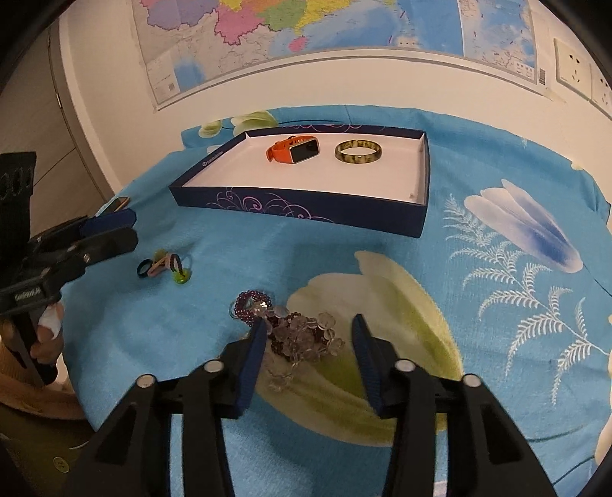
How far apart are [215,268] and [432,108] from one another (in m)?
0.392

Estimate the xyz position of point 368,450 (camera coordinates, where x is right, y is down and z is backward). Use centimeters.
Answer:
(3.0, 9.1, -8.5)

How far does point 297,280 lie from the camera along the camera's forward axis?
0.165 meters

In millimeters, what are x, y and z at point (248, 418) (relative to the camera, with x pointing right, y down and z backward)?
(-32, 84, -106)

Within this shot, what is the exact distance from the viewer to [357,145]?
294 mm

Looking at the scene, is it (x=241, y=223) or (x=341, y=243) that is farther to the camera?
(x=241, y=223)

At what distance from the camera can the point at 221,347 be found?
0.138 metres

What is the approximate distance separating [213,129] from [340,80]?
32.3 centimetres

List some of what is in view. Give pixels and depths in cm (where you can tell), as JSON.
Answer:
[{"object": "blue floral cloth", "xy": [516, 244]}, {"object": "mottled green bangle", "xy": [358, 152]}, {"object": "orange smartwatch", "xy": [292, 149], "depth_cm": 27.2}, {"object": "dark blue tray", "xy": [306, 208], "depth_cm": 19.7}]

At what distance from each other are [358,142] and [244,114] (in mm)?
302

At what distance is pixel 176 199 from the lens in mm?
270

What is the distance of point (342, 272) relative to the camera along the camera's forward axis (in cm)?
16.3

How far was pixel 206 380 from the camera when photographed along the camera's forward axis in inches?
2.65

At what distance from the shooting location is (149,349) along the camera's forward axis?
142 mm

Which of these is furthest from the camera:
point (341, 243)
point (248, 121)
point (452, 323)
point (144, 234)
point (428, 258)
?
point (248, 121)

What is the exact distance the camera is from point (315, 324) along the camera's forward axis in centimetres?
12.6

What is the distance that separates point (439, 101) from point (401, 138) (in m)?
0.123

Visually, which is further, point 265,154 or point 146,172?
point 146,172
